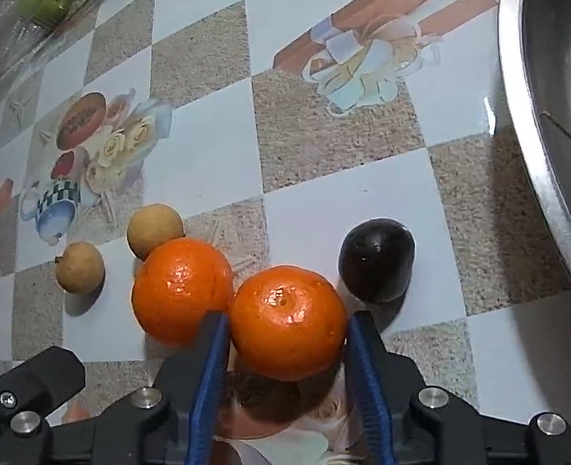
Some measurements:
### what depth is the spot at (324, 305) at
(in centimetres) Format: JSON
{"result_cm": 11.7}

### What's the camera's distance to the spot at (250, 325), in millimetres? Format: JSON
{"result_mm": 116}

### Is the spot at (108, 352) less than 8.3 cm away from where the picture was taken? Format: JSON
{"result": false}

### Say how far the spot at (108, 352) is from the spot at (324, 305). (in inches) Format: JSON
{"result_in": 4.8}

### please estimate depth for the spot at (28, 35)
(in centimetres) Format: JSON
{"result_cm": 32.3}

